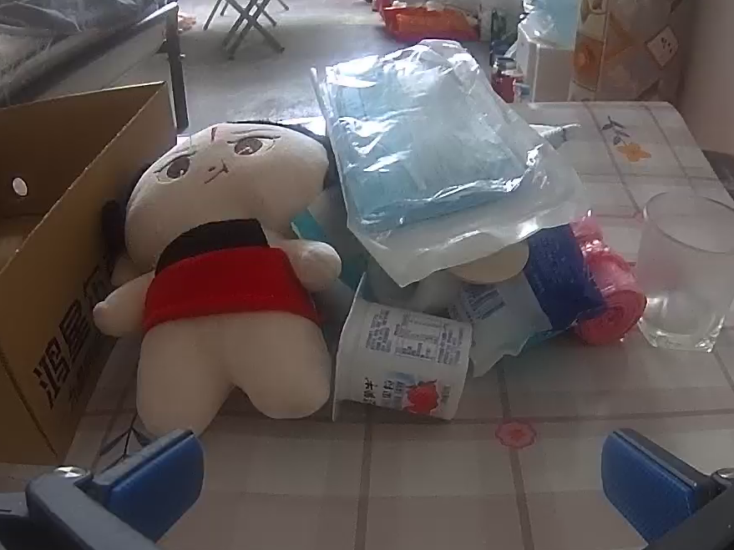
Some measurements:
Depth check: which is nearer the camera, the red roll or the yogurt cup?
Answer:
The yogurt cup.
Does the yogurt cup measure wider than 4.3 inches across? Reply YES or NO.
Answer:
NO.
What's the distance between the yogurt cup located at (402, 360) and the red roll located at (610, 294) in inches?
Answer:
5.2 inches.
